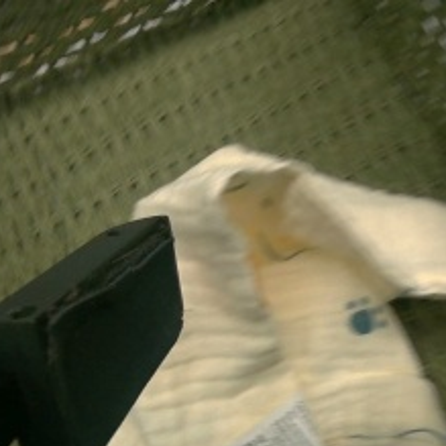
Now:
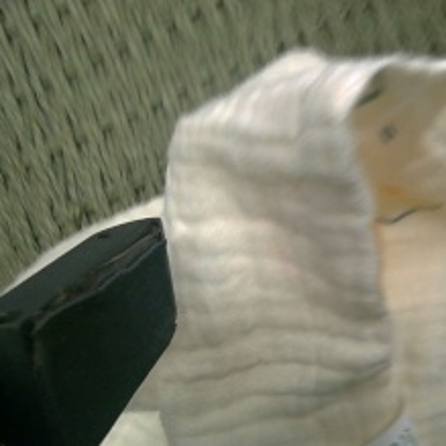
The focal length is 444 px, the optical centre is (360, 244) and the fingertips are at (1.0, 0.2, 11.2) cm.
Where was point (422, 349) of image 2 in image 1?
[312, 346]
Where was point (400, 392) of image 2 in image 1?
[300, 378]
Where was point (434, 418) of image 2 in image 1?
[327, 397]
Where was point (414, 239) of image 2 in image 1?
[301, 270]
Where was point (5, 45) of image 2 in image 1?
[23, 146]
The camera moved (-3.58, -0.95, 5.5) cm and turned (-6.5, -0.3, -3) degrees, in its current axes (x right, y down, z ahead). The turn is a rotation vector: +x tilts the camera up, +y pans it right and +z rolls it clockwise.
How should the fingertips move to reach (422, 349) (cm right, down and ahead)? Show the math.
Match in image 1: (312, 346)
Lens distortion: small
Corrected for the turn = (312, 346) rotated by (6.5, 0.3, 3) degrees = (311, 292)
Disparity in x = 311 - 422 = -111 px
Pixels from centre = 311 - 360 = -49 px
Depth = (focal length * move right - pixels from centre * move ahead) / disparity = (444 * (-3.58) - (-49) * 5.5) / (-111) = (-1589.52 - (-269.5)) / (-111) = -1320.02 / (-111) = 11.9 cm
Right of the camera = (x - centre x) * depth / focal length = (422 - 360) * 11.9 / 444 = 1.7 cm
Down from the camera = (y - centre y) * depth / focal length = (349 - 244) * 11.9 / 444 = 2.8 cm
From the fingertips = (right, down, depth) - fingertips = (1.7, 2.8, 11.9) - (1.0, 0.2, 11.2) = (0.7, 2.6, 0.7) cm
Between the fingers? no
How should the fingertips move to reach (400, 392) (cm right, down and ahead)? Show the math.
Match in image 1: (300, 378)
Lens distortion: small
Corrected for the turn = (300, 378) rotated by (6.5, 0.3, 3) degrees = (298, 321)
Disparity in x = 298 - 400 = -102 px
Pixels from centre = 298 - 360 = -62 px
Depth = (focal length * move right - pixels from centre * move ahead) / disparity = (444 * (-3.58) - (-62) * 5.5) / (-102) = (-1589.52 - (-341)) / (-102) = -1248.52 / (-102) = 12.2 cm
Right of the camera = (x - centre x) * depth / focal length = (400 - 360) * 12.2 / 444 = 1.1 cm
Down from the camera = (y - centre y) * depth / focal length = (392 - 244) * 12.2 / 444 = 4.1 cm
From the fingertips = (right, down, depth) - fingertips = (1.1, 4.1, 12.2) - (1.0, 0.2, 11.2) = (0.1, 3.9, 1.0) cm
Between the fingers? no
